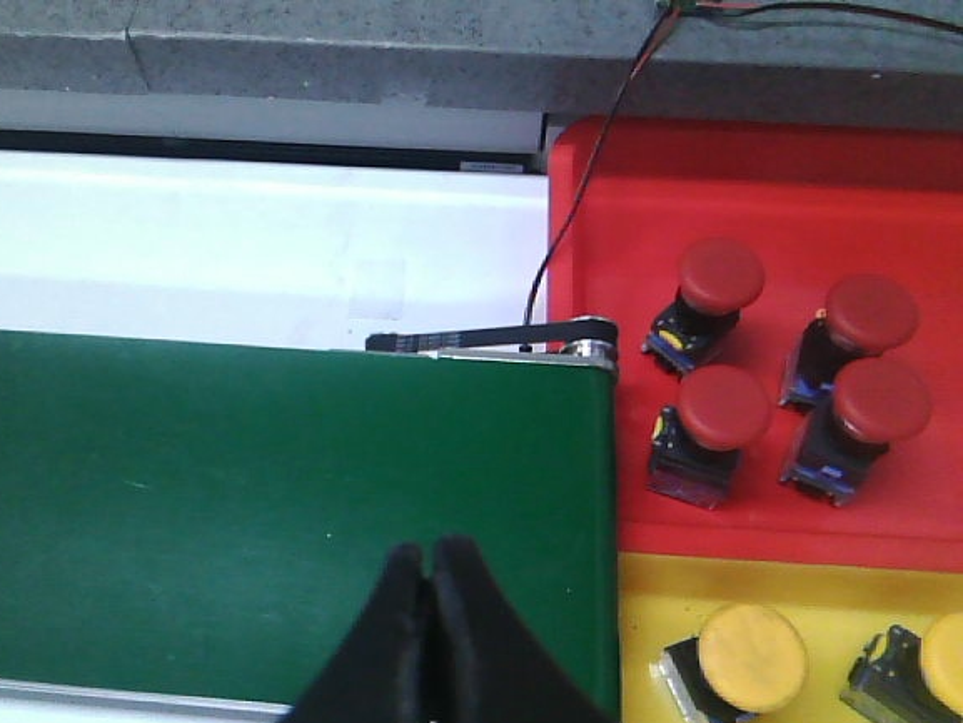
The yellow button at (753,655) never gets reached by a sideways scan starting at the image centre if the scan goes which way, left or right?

left

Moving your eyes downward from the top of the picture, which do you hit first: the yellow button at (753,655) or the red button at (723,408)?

the red button

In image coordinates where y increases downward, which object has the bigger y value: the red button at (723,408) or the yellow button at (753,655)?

the yellow button

